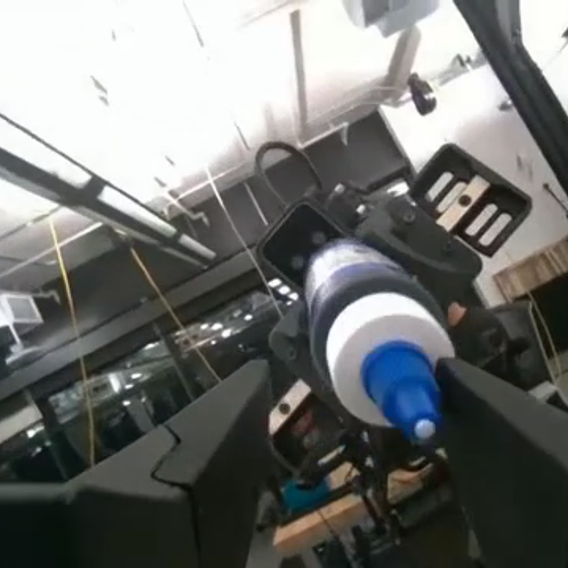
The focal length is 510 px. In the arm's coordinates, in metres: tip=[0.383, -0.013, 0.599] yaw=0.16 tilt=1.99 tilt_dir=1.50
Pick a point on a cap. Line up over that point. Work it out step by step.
Cap: pixel (404, 387)
Going straight down, the gripper lands at: (359, 378)
Gap right in the picture ≈ 0.006 m
Gap up in the picture ≈ -0.014 m
Picture right, in the arm's axes = (cos(yaw), sin(yaw)) = (cos(0.16), sin(0.16)) = (0.987, 0.159)
Picture up, in the arm's axes = (-sin(yaw), cos(yaw)) = (-0.159, 0.987)
Move = gap right × picture right + gap up × picture up = 0.006 × (0.987, 0.159) + (-0.014) × (-0.159, 0.987) = (0.008, -0.013) m
New position = tip + move = (0.383, -0.013) + (0.008, -0.013) = (0.391, -0.026) m
Distance to move = √(0.008² + (-0.013)²) = 0.015 m
Already lined up (within 0.02 m)? 0.015 < 0.02, so yes
